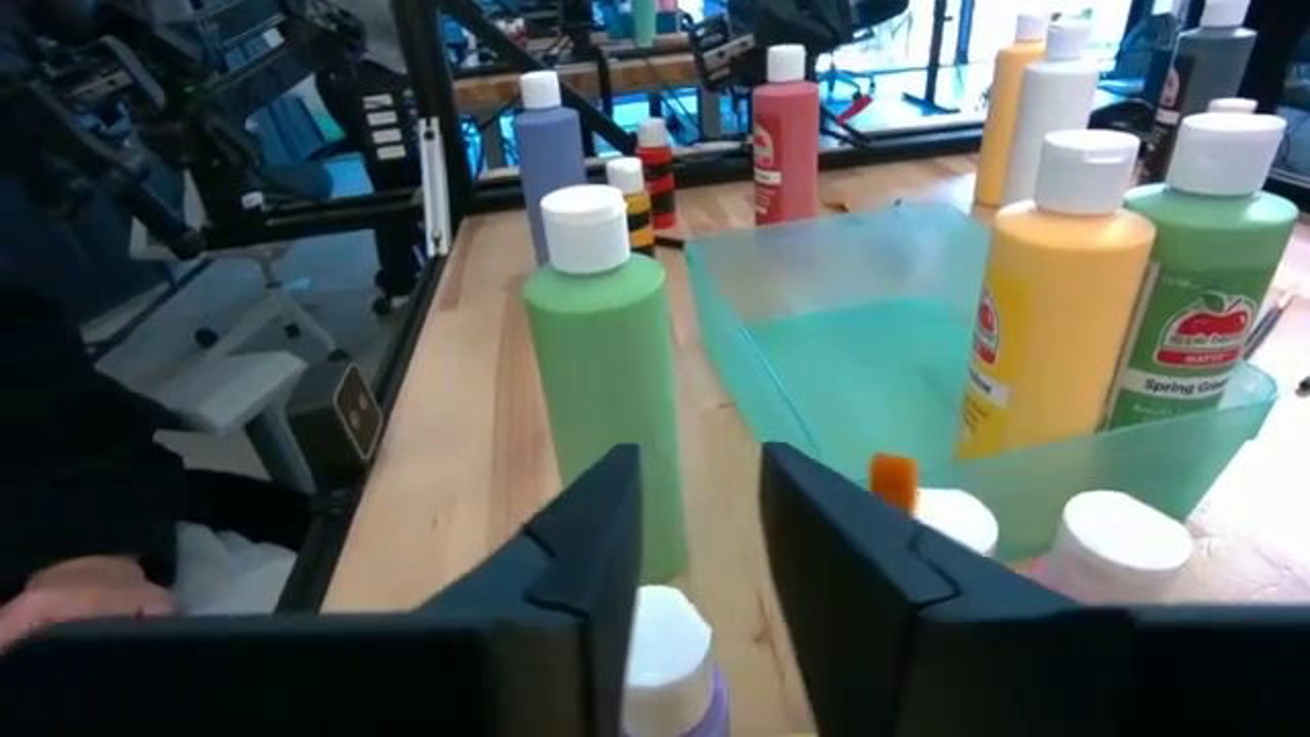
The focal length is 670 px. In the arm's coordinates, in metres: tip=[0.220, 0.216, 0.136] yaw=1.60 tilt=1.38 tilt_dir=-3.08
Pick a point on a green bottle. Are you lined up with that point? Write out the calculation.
Green bottle: at (598, 379)
Going straight down, the gripper lands: below the picture
Error right in the picture: about -0.037 m
Error up in the picture: about 0.107 m
Picture right, in the arm's axes = (cos(yaw), sin(yaw)) = (cos(1.60), sin(1.60)) = (-0.029, 1.000)
Picture up, in the arm's axes = (-sin(yaw), cos(yaw)) = (-1.000, -0.029)
Move = error right * picture right + error up * picture up = -0.037 * (-0.029, 1.000) + 0.107 * (-1.000, -0.029) = (-0.106, -0.040) m
Target = tip + move = (0.220, 0.216) + (-0.106, -0.040) = (0.114, 0.176) m
Distance to move = sqrt((-0.106)^2 + (-0.040)^2) = 0.113 m
Lined up (within 0.02 m)? 0.113 >= 0.02, so no
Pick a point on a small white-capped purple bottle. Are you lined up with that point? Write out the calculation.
Small white-capped purple bottle: at (660, 656)
Going straight down, the gripper lands: below the picture
Error right in the picture: about -0.018 m
Error up in the picture: about 0.006 m
Picture right, in the arm's axes = (cos(yaw), sin(yaw)) = (cos(1.60), sin(1.60)) = (-0.029, 1.000)
Picture up, in the arm's axes = (-sin(yaw), cos(yaw)) = (-1.000, -0.029)
Move = error right * picture right + error up * picture up = -0.018 * (-0.029, 1.000) + 0.006 * (-1.000, -0.029) = (-0.005, -0.018) m
Target = tip + move = (0.220, 0.216) + (-0.005, -0.018) = (0.215, 0.198) m
Distance to move = sqrt((-0.005)^2 + (-0.018)^2) = 0.019 m
Lined up (within 0.02 m)? 0.019 < 0.02, so yes
